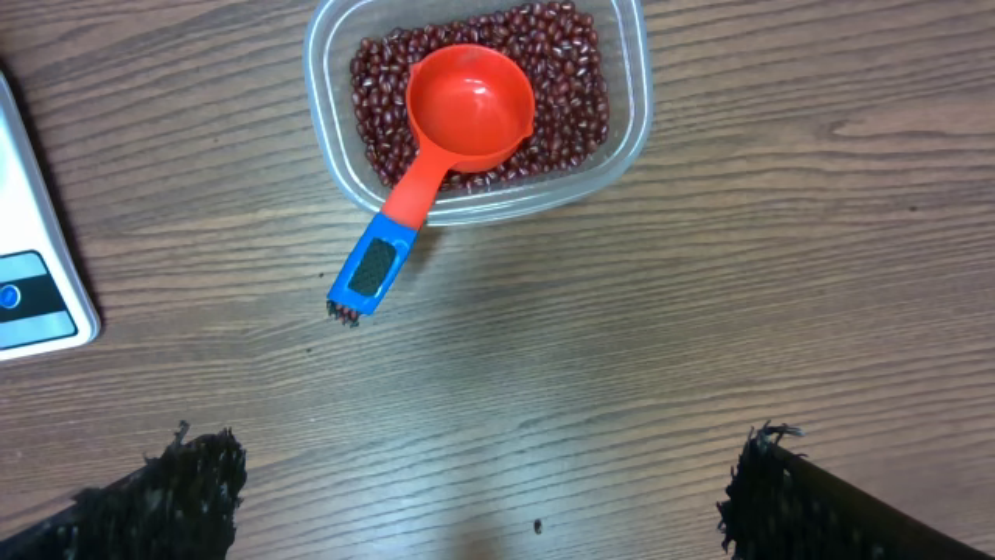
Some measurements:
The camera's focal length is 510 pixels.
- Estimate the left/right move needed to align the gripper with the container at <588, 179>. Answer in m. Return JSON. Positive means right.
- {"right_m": 0.045}
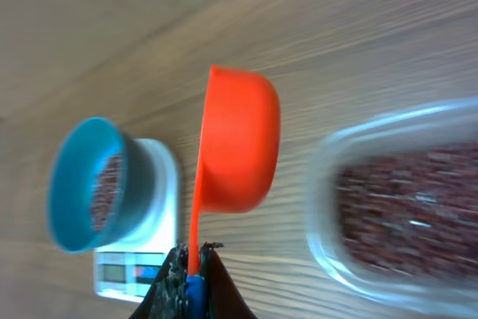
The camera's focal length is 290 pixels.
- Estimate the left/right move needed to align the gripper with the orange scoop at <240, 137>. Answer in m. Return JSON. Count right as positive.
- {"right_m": 0.012}
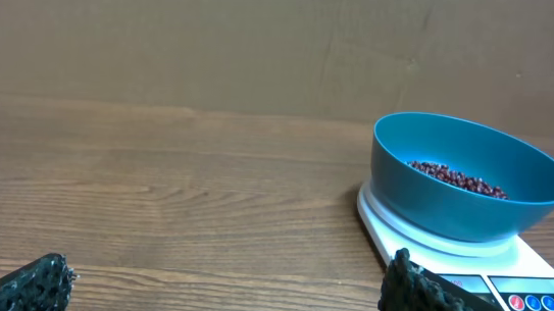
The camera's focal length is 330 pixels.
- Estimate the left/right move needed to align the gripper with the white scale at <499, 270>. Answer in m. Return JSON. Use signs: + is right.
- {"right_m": 0.242}
